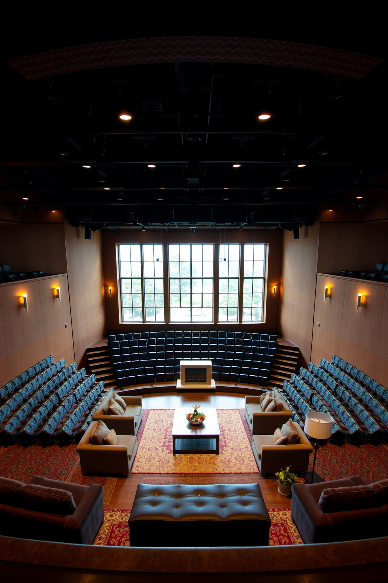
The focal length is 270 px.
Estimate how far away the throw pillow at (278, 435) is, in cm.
507.8
